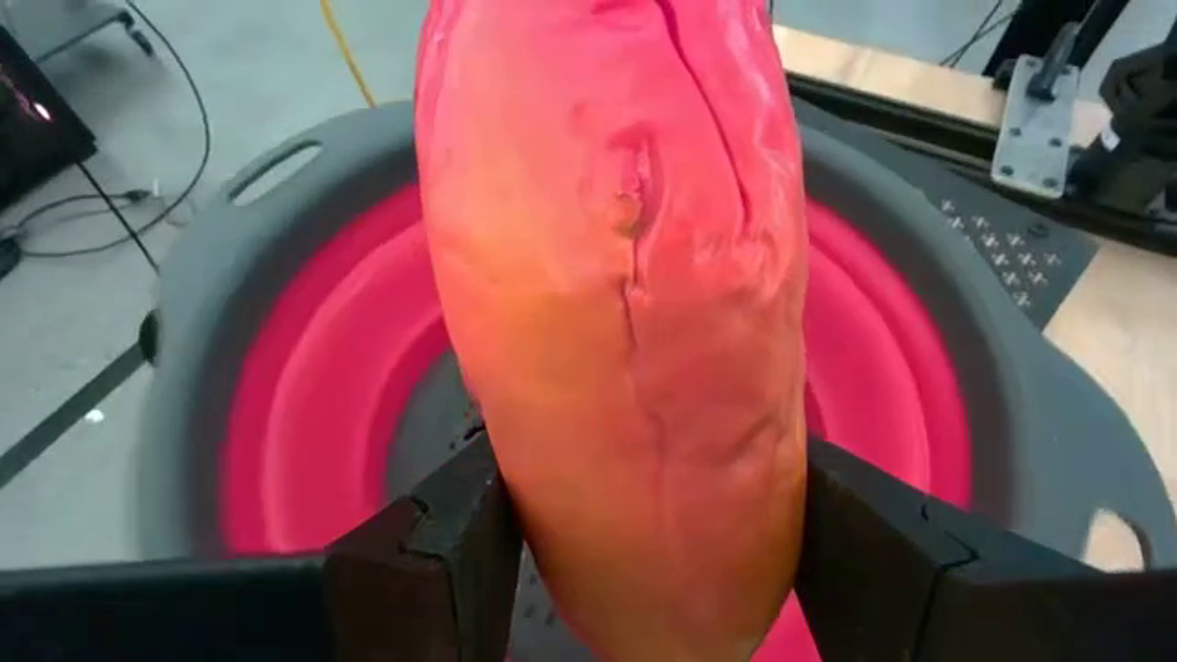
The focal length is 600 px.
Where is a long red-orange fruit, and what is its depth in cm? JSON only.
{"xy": [611, 153], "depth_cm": 6.6}
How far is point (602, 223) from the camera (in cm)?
6.7
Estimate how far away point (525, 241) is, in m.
0.069
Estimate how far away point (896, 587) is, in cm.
6.5
